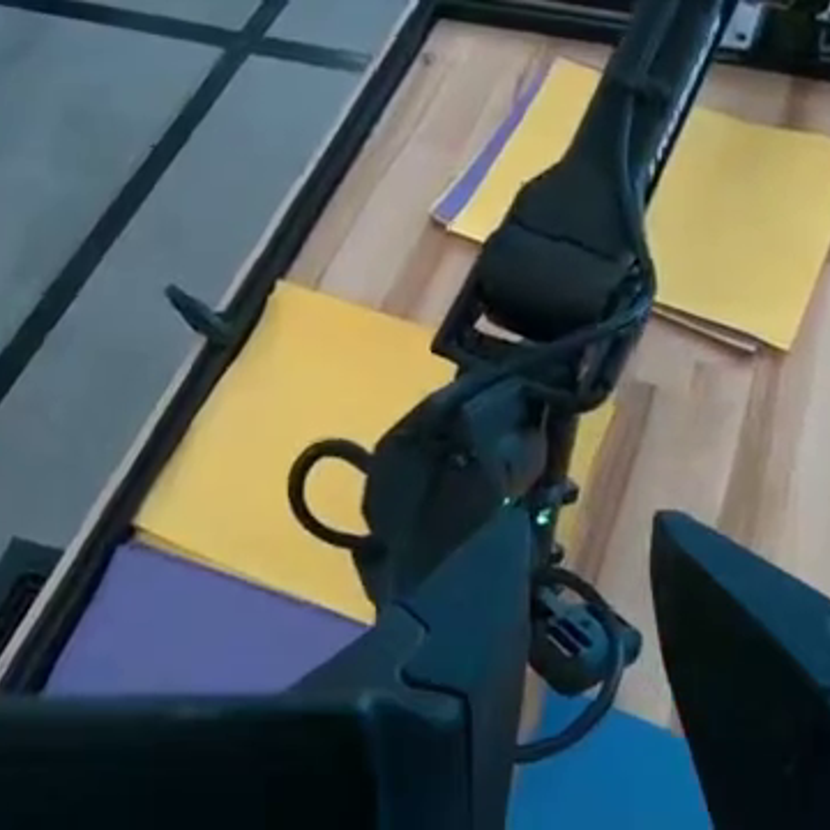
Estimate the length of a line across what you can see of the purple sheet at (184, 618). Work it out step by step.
Actual size ≈ 18.2 cm
Endpoints: (80, 620), (339, 617)
Size in pixels = √((339 - 80)² + (620 - 617)²) = 259 px
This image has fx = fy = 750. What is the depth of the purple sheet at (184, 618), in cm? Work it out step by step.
Distance from the camera = focal length · actual size / size in pixels = 750 · 18.2 / 259 = 52.7 cm
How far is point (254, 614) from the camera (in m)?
0.511
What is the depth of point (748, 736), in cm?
7.2
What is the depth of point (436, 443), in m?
0.306
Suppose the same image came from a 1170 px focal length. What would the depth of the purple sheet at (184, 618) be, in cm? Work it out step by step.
Distance from the camera = focal length · actual size / size in pixels = 1170 · 18.2 / 259 = 82.2 cm
